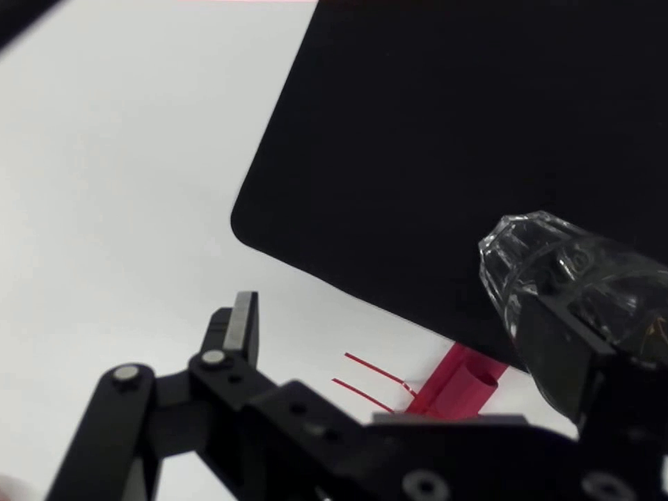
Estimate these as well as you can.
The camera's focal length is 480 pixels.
[request] Give me the depth of point <189, 143>. [centimeters]
[reply] 30
[request] Camera-to-point <181, 106> range, in centimeters?
[reply] 29
[request] From this vantage point, how far off is point <551, 110>, in centimeters?
[reply] 30
[request] How far is point <92, 191> away from point <158, 140>, in centimeters?
[reply] 6
